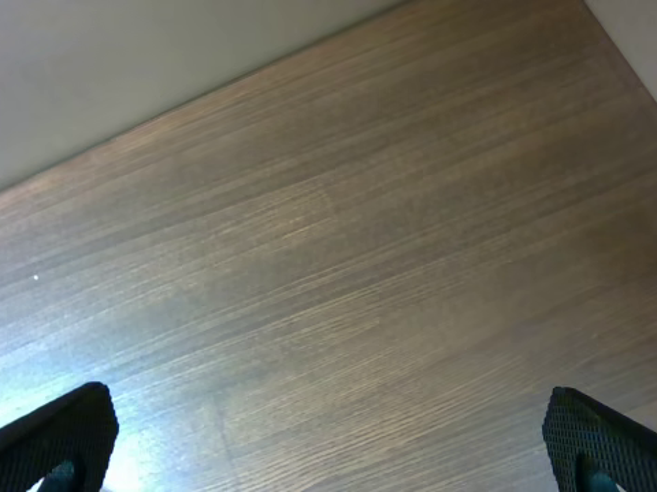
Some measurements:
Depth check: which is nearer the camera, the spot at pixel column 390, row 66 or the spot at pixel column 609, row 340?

The spot at pixel column 609, row 340

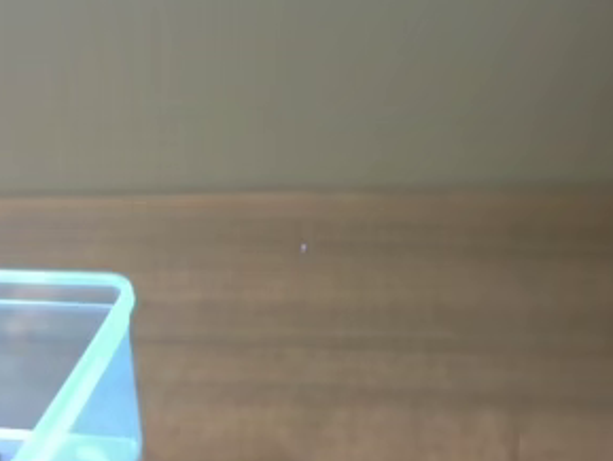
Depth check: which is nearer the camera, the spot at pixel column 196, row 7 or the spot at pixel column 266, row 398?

The spot at pixel column 266, row 398

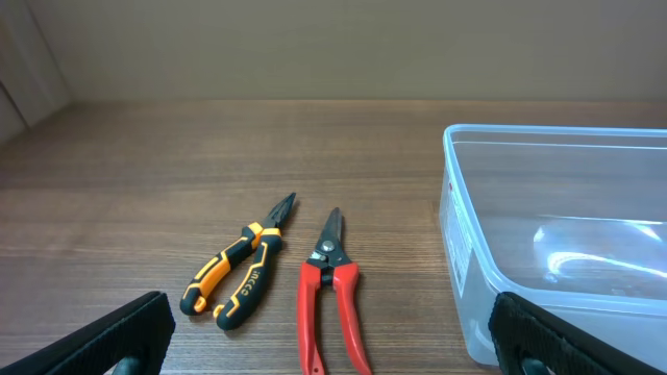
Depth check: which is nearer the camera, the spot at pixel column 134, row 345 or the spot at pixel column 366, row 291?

The spot at pixel column 134, row 345

